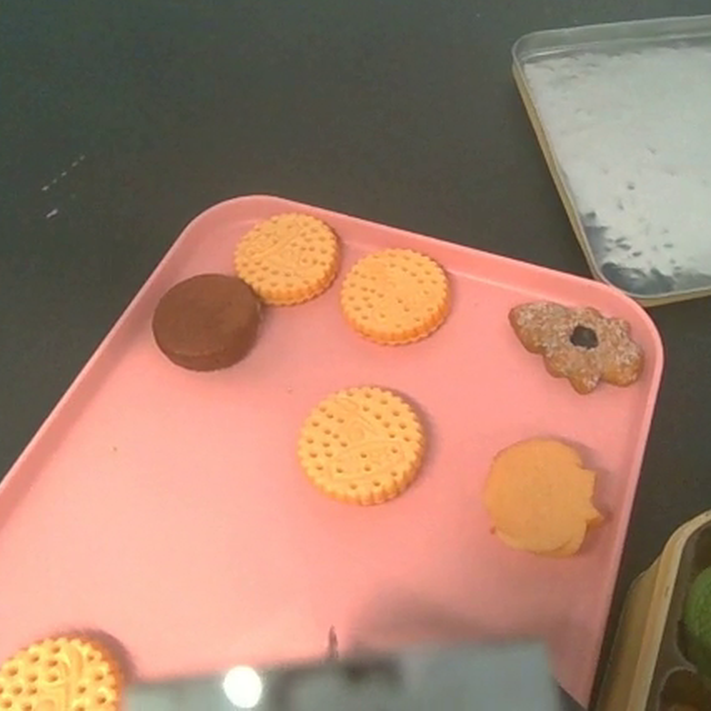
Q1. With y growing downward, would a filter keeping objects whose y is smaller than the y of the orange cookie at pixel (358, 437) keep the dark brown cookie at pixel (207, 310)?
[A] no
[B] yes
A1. B

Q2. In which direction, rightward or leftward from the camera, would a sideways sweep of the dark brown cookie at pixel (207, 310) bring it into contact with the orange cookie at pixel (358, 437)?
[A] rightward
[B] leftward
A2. A

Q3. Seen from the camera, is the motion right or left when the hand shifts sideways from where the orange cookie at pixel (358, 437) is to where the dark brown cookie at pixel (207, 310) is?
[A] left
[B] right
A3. A

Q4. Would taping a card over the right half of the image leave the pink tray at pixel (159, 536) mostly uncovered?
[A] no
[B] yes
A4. B

